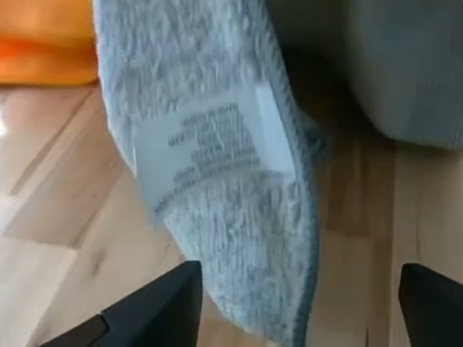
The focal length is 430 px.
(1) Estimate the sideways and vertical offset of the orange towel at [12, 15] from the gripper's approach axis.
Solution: Left 14.9 cm, up 7.7 cm.
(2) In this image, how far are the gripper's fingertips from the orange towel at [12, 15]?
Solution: Approx. 22.5 cm.
